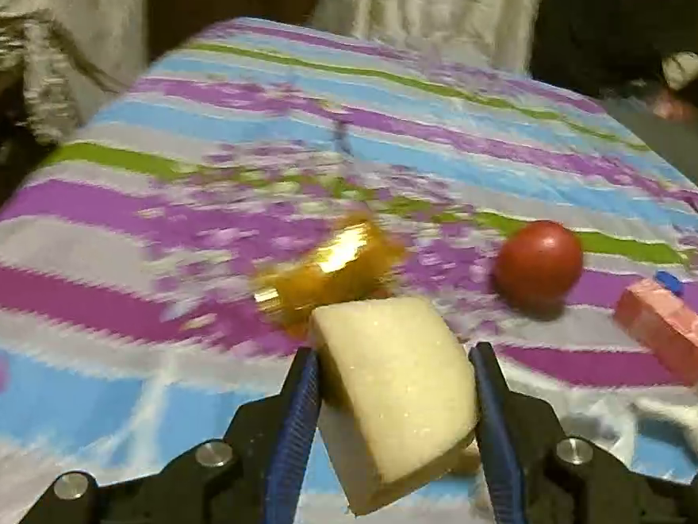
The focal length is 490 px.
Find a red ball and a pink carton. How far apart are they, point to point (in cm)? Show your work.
Red ball: at (539, 260), depth ≈ 39.7 cm
Pink carton: at (677, 334), depth ≈ 38.2 cm
Gap in the image plane ≈ 15.0 cm
Depth gap = 39.7 − 38.2 = 1.5 cm
Straight-line distance = √(gap in the image plane² + depth gap²) = √(15.0² + 1.5²) = 15.1 cm
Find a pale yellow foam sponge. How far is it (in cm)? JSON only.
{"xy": [396, 394], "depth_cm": 10.1}
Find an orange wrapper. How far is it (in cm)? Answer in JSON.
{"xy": [325, 266], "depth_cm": 33.0}
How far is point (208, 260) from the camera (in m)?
0.35
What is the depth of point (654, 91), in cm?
146.7
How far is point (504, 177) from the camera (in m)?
0.63
